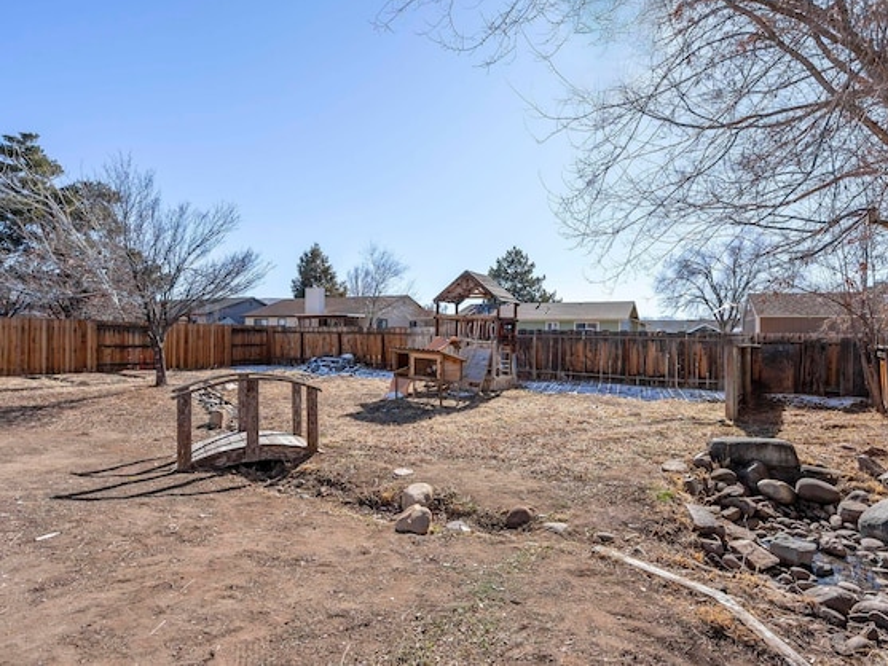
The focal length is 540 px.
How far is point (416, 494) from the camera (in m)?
4.789
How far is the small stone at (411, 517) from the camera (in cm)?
418.0
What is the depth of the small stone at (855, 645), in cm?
282.8
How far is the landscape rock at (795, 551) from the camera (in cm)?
414.1
